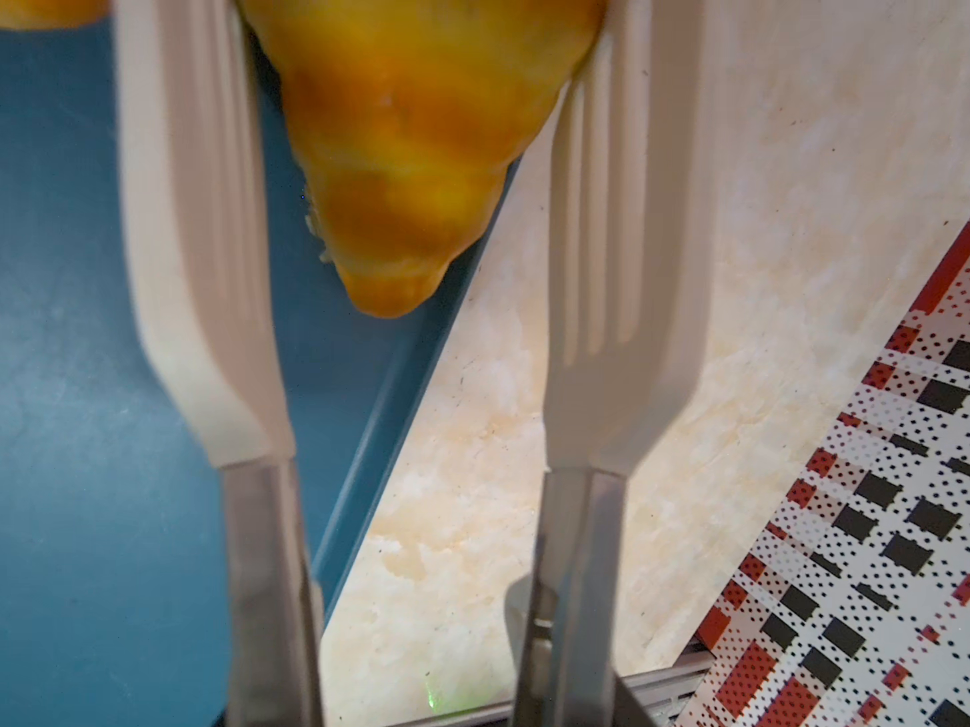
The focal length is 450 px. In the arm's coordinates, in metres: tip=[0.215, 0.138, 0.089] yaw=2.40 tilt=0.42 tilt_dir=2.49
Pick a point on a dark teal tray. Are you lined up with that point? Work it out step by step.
Dark teal tray: pixel (5, 631)
Going straight down, the gripper lands at: (331, 459)
Error right in the image ~ -0.101 m
Error up in the image ~ -0.032 m
Image right, in the arm's axes = (cos(yaw), sin(yaw)) = (cos(2.40), sin(2.40)) = (-0.737, 0.675)
Image up, in the arm's axes = (-sin(yaw), cos(yaw)) = (-0.675, -0.737)
Move = error right * image right + error up * image up = -0.101 * (-0.737, 0.675) + (-0.032) * (-0.675, -0.737) = (0.096, -0.045) m
New position = tip + move = (0.215, 0.138) + (0.096, -0.045) = (0.311, 0.093) m
Distance to move = sqrt(0.096**2 + (-0.045)**2) = 0.106 m
Lined up (within 0.02 m)? 0.106 >= 0.02, so no
